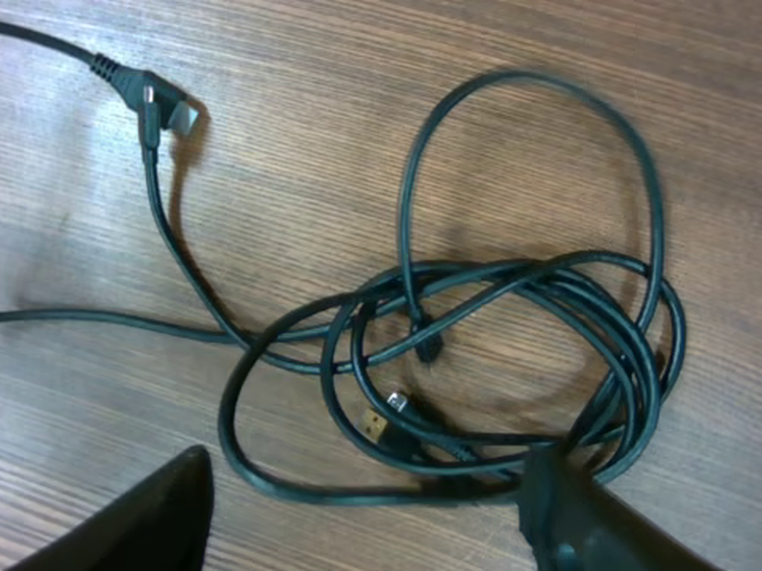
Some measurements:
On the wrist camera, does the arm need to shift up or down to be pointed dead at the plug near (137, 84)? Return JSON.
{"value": "up"}
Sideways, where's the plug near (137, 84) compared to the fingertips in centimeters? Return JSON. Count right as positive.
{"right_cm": -11}
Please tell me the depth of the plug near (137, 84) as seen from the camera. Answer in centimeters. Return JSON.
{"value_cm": 24}
